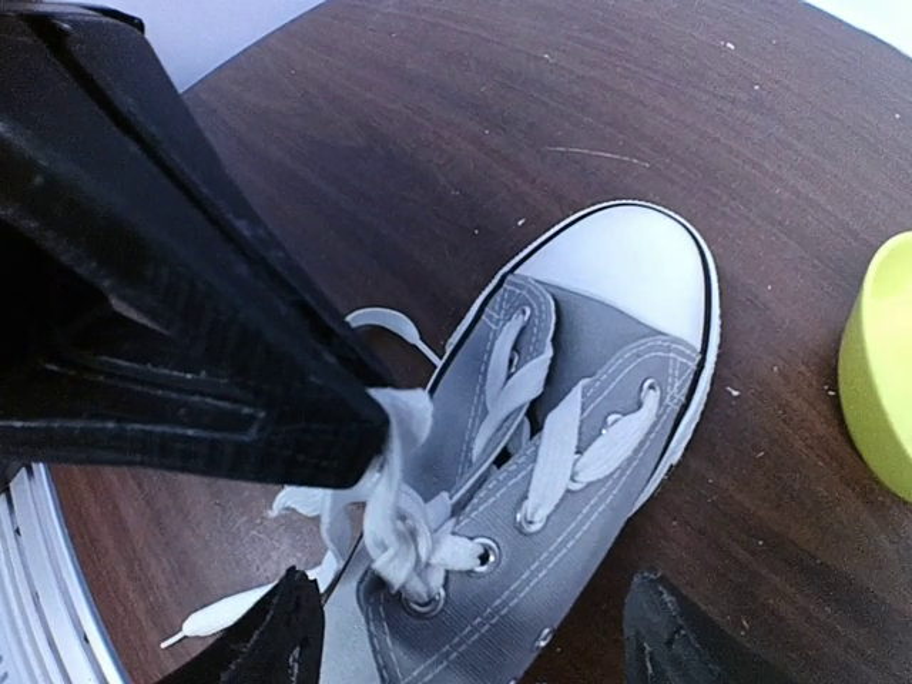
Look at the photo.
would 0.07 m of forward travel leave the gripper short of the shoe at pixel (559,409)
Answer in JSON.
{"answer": false}

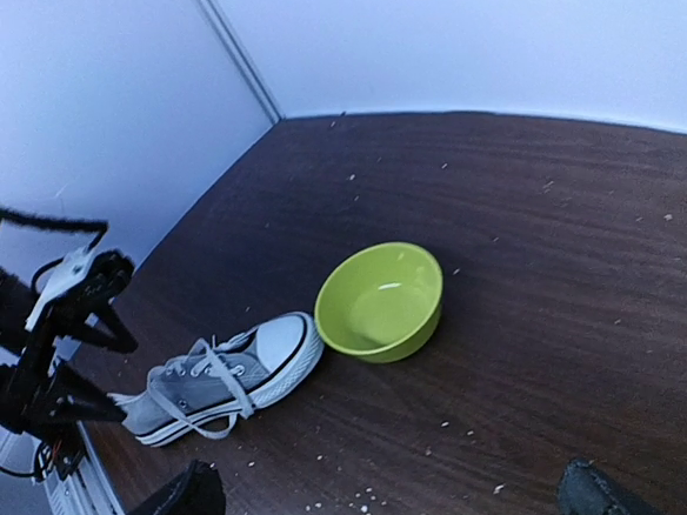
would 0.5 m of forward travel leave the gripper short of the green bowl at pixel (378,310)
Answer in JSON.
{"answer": false}

